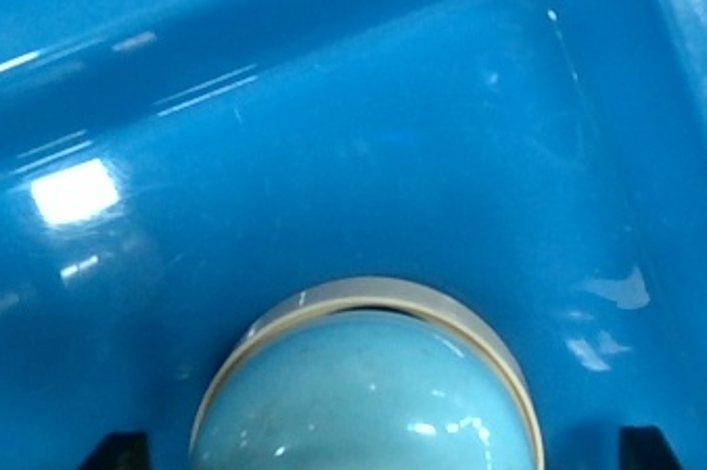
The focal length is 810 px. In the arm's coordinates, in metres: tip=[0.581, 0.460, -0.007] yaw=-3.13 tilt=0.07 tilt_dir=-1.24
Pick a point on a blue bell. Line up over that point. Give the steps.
Blue bell: at (369, 468)
Spot straight below the gripper: (384, 445)
Error right in the picture ≈ 0.002 m
Error up in the picture ≈ 0.015 m (measured in the arm's xy plane; from this camera angle, the point appears below the landing spot)
Picture right, in the arm's axes = (cos(yaw), sin(yaw)) = (cos(-3.13), sin(-3.13)) = (-1.000, -0.012)
Picture up, in the arm's axes = (-sin(yaw), cos(yaw)) = (0.012, -1.000)
Move = error right · picture right + error up · picture up = 0.002 · (-1.000, -0.012) + 0.015 · (0.012, -1.000) = (-0.002, -0.015) m
New position = tip + move = (0.581, 0.460) + (-0.002, -0.015) = (0.579, 0.445) m
Distance to move = √((-0.002)² + (-0.015)²) = 0.015 m
Lined up before moving (within 0.02 m)? 0.015 < 0.02, so yes
